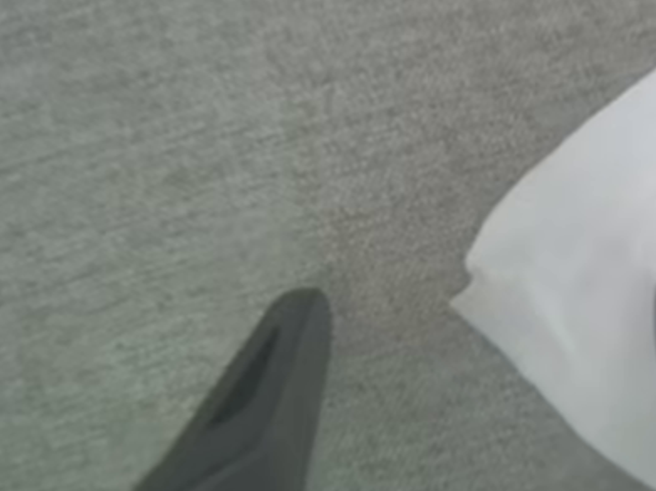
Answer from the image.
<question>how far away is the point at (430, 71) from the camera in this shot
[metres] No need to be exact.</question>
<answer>Estimated at 0.12 m.</answer>
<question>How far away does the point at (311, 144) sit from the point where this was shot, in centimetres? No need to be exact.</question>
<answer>The camera is 12 cm from the point at (311, 144).</answer>
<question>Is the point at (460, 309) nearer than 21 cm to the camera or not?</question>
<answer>Yes</answer>
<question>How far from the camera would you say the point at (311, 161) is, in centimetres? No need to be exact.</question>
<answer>About 12 cm.</answer>
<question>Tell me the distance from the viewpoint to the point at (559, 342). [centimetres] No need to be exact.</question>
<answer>I'd estimate 11 cm.</answer>
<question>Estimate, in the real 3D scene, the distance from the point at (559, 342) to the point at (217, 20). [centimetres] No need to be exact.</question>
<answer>roughly 7 cm</answer>
